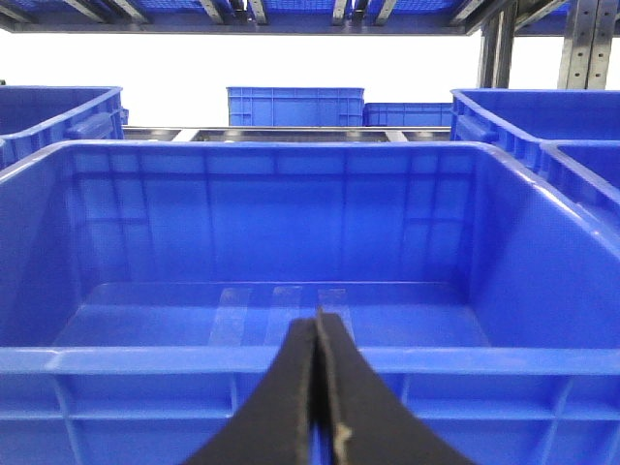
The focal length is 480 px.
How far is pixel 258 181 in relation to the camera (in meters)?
0.48

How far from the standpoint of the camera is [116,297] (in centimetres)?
50.4

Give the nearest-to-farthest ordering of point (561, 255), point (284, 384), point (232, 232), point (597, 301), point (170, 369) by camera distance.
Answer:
point (284, 384)
point (170, 369)
point (597, 301)
point (561, 255)
point (232, 232)

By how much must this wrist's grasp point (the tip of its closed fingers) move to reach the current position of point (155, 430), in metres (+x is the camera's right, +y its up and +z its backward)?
(-0.068, -0.058, -0.090)

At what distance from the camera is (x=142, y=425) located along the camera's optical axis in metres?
0.20

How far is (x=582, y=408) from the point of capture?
20.2 cm

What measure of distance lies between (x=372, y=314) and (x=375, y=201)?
0.12 metres

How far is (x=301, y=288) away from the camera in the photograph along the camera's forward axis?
523 millimetres

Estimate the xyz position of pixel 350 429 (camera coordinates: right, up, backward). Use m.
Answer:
(0.006, -0.030, -0.069)

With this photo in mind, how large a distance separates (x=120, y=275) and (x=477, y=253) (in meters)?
0.38

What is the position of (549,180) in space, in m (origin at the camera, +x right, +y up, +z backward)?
(0.227, 0.038, -0.450)

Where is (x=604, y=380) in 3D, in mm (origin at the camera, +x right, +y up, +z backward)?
(123, -66, -199)

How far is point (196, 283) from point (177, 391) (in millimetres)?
337

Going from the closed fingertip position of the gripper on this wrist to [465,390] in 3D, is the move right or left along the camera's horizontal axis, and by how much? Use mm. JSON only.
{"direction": "right", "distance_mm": 63}

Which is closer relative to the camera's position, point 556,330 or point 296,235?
point 556,330

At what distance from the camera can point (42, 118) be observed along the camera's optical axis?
78.6 centimetres

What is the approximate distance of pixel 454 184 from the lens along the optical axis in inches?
19.26

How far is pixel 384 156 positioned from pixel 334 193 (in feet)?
0.20

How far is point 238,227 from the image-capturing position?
50.3 cm

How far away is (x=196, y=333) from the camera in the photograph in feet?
1.49

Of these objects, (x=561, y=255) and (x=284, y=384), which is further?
(x=561, y=255)

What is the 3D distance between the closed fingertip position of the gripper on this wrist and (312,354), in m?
0.02

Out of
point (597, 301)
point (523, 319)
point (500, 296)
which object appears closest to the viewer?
point (597, 301)

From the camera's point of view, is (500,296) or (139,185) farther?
(139,185)

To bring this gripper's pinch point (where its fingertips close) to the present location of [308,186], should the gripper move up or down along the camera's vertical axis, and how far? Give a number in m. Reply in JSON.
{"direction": "up", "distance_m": 0.068}

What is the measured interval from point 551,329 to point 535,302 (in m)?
0.03

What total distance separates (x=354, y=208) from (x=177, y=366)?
1.102ft
